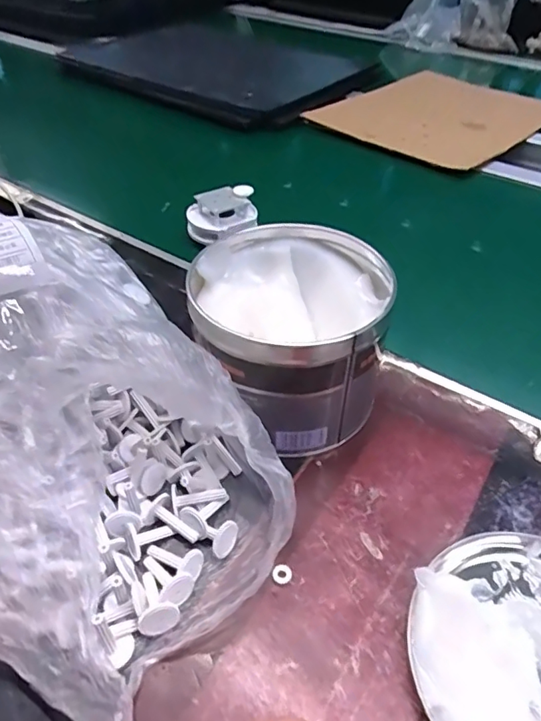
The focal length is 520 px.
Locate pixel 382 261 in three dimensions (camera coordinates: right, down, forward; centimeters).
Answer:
(7.3, -6.4, 33.7)

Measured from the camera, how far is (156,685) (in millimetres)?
250

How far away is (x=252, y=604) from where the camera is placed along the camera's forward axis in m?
0.28

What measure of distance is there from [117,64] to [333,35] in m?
0.49

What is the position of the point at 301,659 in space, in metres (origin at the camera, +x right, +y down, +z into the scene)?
(0.015, 0.150, 0.259)

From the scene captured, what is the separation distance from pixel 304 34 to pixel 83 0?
511 millimetres

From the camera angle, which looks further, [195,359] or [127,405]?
[127,405]

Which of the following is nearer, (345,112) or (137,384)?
(137,384)

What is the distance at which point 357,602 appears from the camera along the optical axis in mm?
278

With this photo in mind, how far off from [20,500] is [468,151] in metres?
0.71

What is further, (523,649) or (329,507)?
(329,507)

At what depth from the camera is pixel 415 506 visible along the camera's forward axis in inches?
12.62

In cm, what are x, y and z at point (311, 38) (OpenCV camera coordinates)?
(9.0, -70.7, 113.6)

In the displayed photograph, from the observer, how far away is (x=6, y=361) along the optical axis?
267 mm

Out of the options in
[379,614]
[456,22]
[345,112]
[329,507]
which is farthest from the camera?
[456,22]

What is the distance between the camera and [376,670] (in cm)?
25.5

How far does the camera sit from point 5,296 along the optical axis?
10.55 inches

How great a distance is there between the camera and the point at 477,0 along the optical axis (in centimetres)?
114.0

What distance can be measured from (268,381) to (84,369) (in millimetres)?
102

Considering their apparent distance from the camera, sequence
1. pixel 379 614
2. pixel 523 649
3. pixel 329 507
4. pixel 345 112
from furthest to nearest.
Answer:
pixel 345 112 > pixel 329 507 > pixel 379 614 > pixel 523 649

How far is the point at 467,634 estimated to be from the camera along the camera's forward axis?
248 mm

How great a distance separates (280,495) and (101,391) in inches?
5.30

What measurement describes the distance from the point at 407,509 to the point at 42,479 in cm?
21.1
